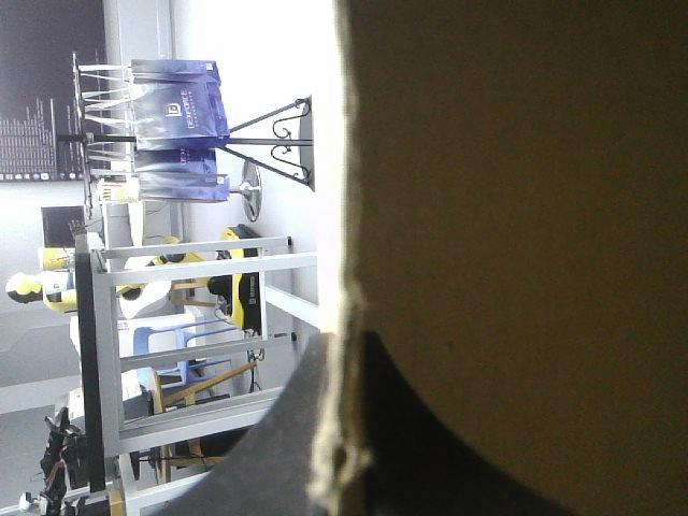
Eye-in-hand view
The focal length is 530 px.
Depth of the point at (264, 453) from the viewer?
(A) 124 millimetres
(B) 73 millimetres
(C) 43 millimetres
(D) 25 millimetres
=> B
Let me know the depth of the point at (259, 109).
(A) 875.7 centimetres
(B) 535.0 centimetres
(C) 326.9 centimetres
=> C
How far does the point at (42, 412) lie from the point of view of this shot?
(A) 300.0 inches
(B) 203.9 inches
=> B
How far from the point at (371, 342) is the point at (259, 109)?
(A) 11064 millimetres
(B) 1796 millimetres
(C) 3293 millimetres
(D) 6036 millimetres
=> C
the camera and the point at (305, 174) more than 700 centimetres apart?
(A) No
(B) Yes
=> A
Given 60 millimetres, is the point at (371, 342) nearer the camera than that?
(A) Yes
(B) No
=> B
